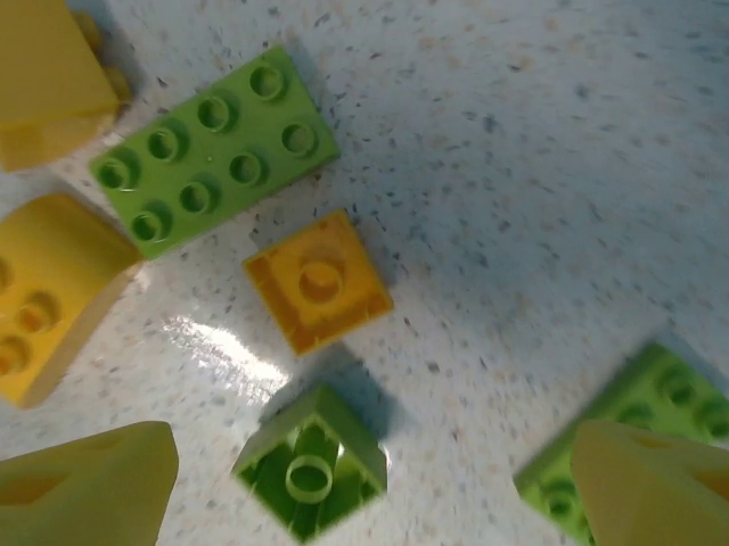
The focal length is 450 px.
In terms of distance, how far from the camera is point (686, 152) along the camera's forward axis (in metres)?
0.125

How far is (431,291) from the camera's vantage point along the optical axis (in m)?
0.135

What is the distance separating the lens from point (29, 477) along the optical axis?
2.79 inches

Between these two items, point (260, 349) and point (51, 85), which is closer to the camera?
point (51, 85)

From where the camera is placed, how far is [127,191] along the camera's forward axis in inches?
4.85

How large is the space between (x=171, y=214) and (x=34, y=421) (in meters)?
0.091

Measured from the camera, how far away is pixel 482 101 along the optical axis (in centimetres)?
12.4

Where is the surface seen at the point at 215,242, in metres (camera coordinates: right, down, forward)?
(-0.046, -0.011, 0.135)

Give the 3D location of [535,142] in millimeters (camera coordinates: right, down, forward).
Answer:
(48, -38, 126)

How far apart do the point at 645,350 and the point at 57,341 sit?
17.2cm

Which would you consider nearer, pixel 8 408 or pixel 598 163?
pixel 598 163

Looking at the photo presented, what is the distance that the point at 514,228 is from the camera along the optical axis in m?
0.131

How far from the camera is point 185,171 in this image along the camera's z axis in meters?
0.122

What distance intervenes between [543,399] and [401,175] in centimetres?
8.3

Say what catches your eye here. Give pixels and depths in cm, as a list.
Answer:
- orange square [319, 280]: 12.7 cm
- green long brick [214, 148]: 12.0 cm
- upturned green square brick [313, 472]: 12.8 cm

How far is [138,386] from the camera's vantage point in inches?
5.71

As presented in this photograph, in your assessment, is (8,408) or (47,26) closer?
(47,26)

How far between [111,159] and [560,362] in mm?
143
